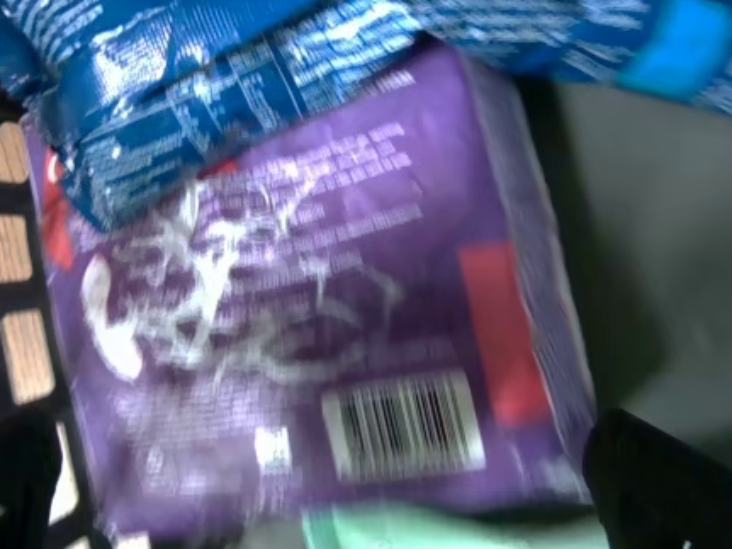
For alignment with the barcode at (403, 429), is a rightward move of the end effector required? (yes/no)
yes

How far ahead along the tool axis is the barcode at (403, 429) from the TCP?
Only counting the approach direction, the barcode at (403, 429) is forward of the fingertip plane by 17 millimeters.

